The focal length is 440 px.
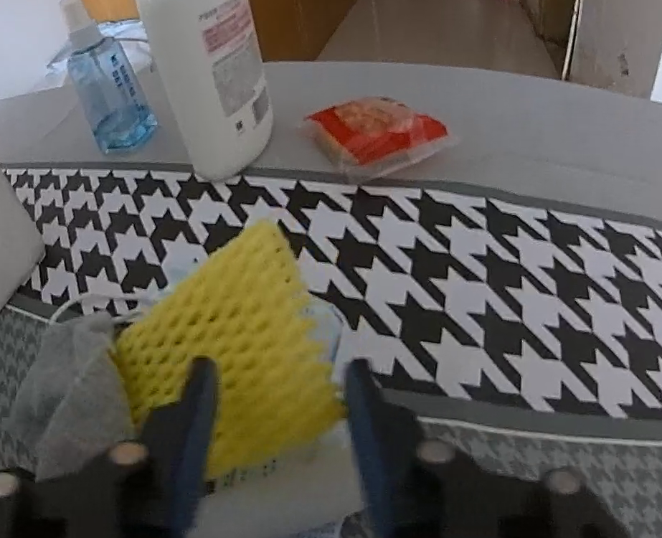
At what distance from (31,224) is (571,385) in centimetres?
29.7

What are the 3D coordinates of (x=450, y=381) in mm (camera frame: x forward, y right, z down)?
(167, 48, 44)

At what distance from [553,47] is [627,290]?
2486 millimetres

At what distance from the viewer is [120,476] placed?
0.215 ft

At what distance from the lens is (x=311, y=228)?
0.746ft

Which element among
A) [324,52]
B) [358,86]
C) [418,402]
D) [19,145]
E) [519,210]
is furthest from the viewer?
[324,52]

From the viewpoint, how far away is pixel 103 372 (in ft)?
0.41

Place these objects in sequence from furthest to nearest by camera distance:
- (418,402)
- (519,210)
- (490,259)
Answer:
(519,210) → (490,259) → (418,402)

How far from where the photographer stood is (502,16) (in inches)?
95.55

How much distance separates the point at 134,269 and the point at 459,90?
0.26 metres

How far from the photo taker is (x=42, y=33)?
1081mm

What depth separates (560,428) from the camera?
0.484 feet

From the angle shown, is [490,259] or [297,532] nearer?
[297,532]

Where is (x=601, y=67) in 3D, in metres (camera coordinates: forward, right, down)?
(1.259, 1.012, -0.713)

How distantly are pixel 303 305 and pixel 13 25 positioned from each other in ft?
4.94

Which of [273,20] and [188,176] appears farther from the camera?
[273,20]

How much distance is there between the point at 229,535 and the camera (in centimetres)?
12.3

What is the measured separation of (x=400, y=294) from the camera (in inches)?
7.74

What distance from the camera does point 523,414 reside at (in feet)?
0.51

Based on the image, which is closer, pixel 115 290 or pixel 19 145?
pixel 115 290

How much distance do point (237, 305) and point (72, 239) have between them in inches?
7.19

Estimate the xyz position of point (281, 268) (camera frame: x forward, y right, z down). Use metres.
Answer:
(0.119, -0.013, 0.000)

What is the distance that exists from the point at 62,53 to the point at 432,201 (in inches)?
59.89
